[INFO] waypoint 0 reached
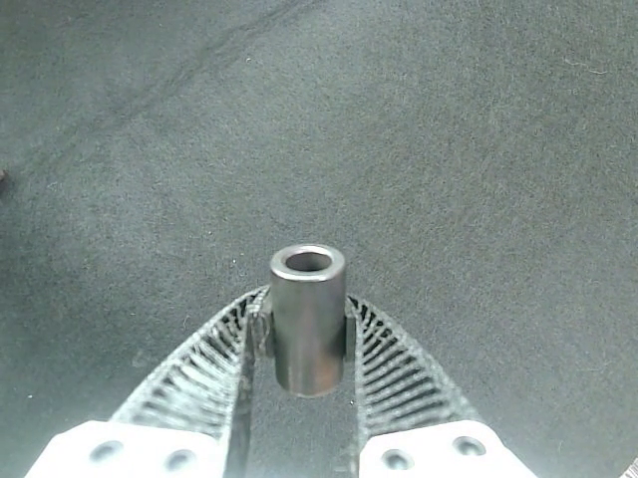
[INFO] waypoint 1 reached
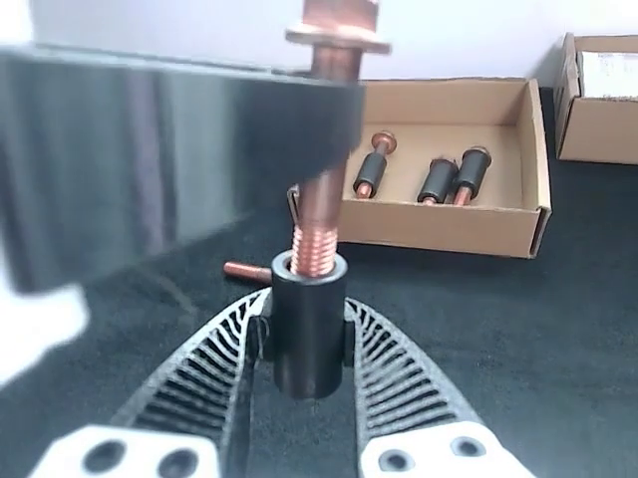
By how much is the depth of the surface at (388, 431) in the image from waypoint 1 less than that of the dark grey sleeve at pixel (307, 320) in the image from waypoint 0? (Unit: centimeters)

3.0 centimetres

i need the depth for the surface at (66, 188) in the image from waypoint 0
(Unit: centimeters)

24.5 centimetres

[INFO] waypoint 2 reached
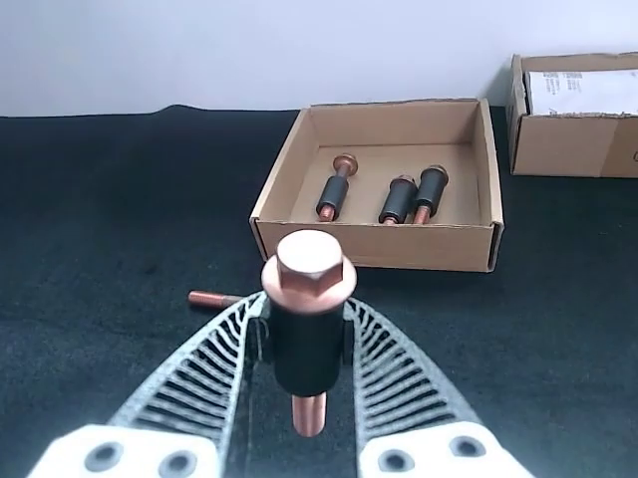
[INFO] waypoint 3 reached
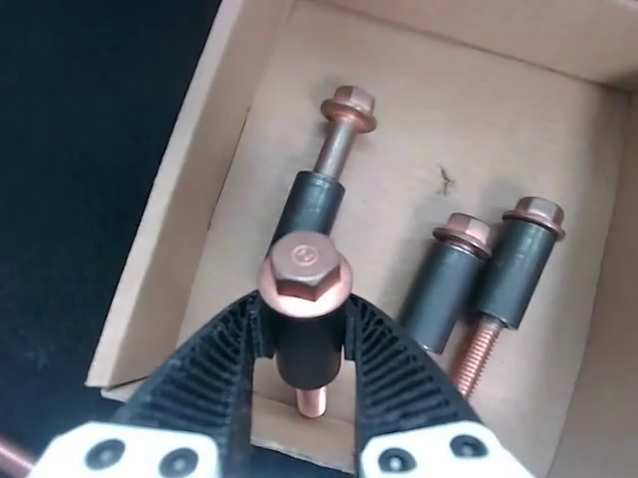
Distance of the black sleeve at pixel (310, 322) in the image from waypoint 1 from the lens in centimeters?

11.4 centimetres

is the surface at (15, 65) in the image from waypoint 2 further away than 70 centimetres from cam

No

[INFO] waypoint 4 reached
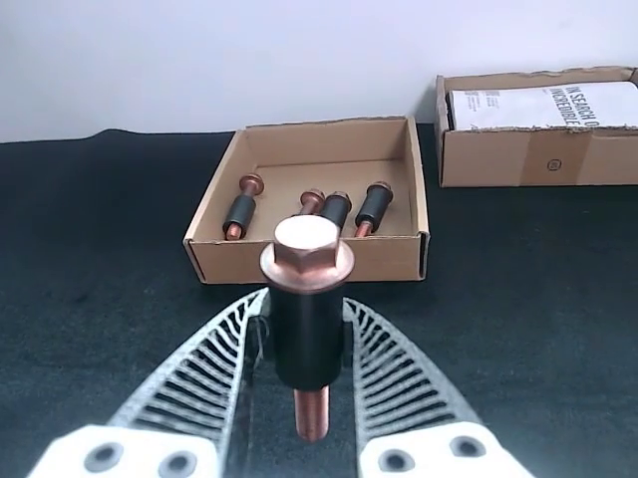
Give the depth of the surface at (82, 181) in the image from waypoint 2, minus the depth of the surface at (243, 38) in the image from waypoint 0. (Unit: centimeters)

17.1 centimetres

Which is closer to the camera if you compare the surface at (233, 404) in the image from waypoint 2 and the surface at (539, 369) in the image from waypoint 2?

The surface at (233, 404) in the image from waypoint 2

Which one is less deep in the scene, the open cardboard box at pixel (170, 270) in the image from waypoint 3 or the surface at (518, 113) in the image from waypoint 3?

The open cardboard box at pixel (170, 270) in the image from waypoint 3

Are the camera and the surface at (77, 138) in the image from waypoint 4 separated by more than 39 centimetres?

Yes

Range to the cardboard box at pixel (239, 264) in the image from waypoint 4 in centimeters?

29.0 centimetres

